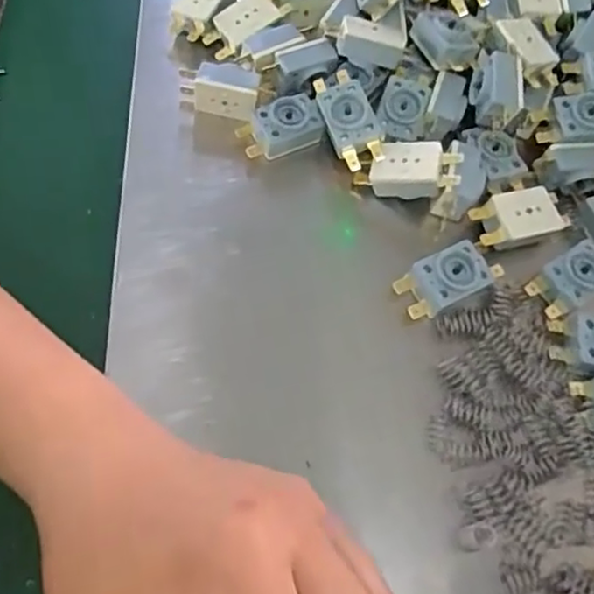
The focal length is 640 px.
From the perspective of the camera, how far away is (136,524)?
20.9cm

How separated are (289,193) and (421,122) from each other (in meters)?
0.090

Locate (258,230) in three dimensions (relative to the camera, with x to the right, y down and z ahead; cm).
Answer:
(-2.2, -3.8, 35.1)

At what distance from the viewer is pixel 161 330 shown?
322 millimetres

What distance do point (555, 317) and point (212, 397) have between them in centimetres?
18.2

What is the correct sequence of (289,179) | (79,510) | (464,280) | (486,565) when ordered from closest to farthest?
(79,510) → (486,565) → (464,280) → (289,179)

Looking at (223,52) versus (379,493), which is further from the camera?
(223,52)

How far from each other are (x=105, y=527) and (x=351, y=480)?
5.21 inches

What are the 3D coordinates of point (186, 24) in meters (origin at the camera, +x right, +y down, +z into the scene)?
(-0.071, -0.175, 0.385)

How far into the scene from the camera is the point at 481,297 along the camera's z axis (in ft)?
1.128

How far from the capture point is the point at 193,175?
0.361m

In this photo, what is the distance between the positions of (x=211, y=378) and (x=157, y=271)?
6.2 cm

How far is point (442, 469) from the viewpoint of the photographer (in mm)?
317

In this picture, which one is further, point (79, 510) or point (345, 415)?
point (345, 415)

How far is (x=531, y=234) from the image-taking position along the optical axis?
1.147 feet

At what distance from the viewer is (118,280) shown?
1.085ft

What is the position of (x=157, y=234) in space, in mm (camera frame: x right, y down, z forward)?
(-76, -35, 343)

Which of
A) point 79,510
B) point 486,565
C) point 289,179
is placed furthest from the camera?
point 289,179

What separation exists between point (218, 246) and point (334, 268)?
64 mm

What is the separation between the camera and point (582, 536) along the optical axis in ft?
1.017

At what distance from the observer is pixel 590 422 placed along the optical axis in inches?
12.57

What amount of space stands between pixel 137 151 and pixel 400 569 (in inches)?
9.96

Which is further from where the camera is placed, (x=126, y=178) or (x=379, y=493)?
(x=126, y=178)
